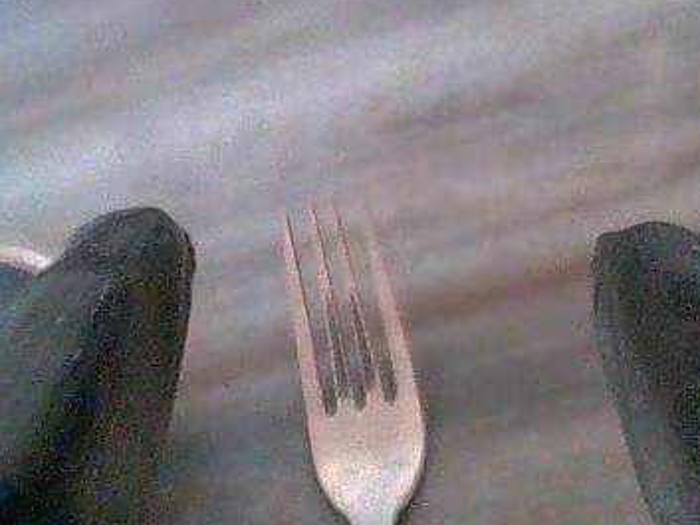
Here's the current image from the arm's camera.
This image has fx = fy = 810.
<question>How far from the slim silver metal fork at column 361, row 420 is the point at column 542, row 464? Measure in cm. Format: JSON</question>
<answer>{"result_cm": 3.2}</answer>
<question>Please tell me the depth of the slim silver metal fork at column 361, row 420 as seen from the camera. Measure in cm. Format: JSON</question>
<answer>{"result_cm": 14.6}</answer>
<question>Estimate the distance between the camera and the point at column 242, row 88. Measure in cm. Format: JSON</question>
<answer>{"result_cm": 25.7}</answer>
